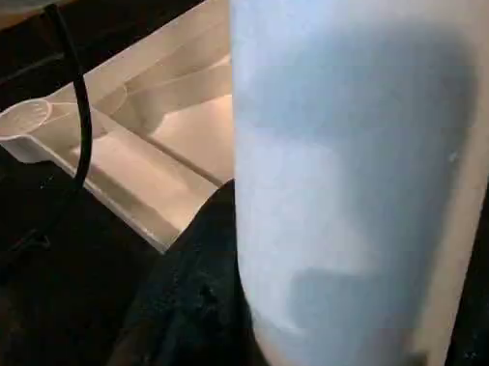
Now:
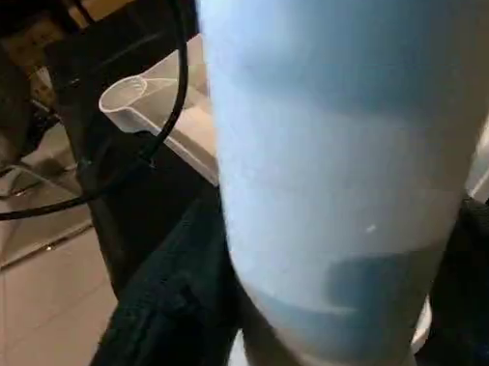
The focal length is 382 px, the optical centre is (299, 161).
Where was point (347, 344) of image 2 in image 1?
out of view
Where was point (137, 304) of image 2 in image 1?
on the gripper
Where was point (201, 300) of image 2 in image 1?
on the gripper
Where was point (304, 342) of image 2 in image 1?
out of view
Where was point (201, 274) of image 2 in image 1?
on the gripper
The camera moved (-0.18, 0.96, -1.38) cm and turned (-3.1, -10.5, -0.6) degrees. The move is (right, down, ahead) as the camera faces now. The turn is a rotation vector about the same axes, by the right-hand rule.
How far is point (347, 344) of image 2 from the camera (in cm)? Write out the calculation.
In image 1: out of view, so can't triangulate
Depth by eye ≈ 7.1 cm
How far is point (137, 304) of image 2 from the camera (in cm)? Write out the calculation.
In image 1: it moves with the camera, so can't triangulate
Depth by eye ≈ 6.1 cm
